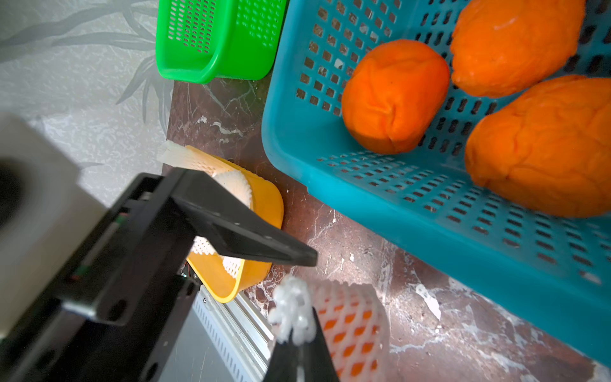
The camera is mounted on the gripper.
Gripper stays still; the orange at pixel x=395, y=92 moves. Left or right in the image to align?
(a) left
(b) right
a
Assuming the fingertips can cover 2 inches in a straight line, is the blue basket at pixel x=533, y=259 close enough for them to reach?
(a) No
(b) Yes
a
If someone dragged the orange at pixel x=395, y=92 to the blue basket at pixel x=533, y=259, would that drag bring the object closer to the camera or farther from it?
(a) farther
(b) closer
b
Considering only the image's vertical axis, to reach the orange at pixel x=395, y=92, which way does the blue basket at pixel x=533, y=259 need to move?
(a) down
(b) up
b
